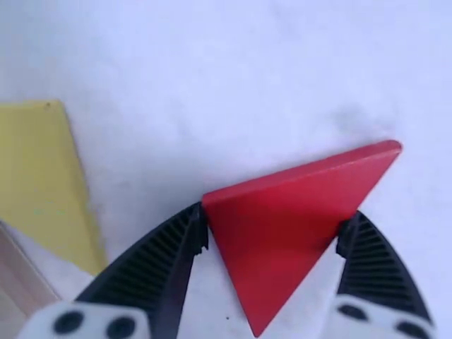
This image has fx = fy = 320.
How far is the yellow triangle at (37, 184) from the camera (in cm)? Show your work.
Actual size ≈ 6.0 cm
Opposite edges: (16, 104), (57, 255)
Size in pixels = √((57 − 16)² + (255 − 104)²) = 156 px
Depth = focal length × actual size ÷ size in pixels = 320 × 6.0 ÷ 156 = 12.3 cm
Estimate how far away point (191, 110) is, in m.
0.11
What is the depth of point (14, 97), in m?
0.11
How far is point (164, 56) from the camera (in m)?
0.10
